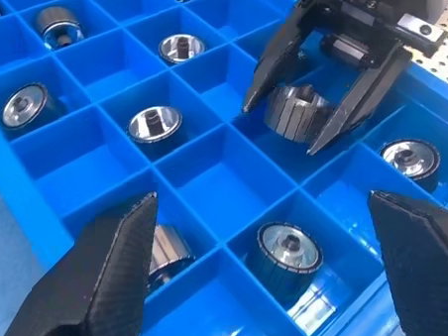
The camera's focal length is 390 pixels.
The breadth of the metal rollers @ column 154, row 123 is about 3.2 cm.
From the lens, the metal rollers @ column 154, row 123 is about 24.4 cm away.
